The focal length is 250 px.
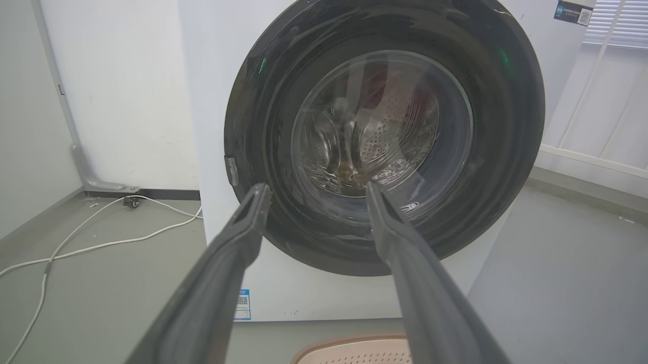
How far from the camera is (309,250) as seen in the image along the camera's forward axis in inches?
18.50

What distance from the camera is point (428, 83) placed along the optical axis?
0.391 metres

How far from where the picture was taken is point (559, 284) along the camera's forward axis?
0.745 metres

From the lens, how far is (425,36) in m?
0.332

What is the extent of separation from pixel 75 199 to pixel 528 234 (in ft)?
6.319

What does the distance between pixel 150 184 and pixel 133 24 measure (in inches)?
25.66

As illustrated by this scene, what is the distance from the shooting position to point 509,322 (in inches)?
25.15

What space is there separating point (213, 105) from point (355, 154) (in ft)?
0.830

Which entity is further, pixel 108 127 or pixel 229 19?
pixel 108 127

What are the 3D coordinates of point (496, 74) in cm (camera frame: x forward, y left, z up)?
(34.8, -24.9, 14.5)

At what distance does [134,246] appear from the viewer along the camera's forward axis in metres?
0.856

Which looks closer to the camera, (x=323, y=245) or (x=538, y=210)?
(x=323, y=245)

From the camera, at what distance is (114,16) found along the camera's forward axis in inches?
31.41

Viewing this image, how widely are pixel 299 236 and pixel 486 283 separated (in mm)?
653

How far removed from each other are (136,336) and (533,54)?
3.045ft

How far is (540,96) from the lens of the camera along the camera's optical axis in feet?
1.136

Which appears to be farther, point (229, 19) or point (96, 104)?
point (96, 104)

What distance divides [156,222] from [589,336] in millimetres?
1434

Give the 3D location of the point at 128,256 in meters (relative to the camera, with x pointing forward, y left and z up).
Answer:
(0.812, 0.655, -0.276)

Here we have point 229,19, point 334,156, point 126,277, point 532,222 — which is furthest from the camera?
point 532,222

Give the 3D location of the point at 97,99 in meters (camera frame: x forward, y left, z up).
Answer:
(0.920, 0.868, 0.289)

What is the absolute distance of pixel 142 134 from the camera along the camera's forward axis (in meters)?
1.006

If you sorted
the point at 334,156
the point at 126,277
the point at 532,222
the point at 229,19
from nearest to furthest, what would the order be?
the point at 229,19 < the point at 334,156 < the point at 126,277 < the point at 532,222
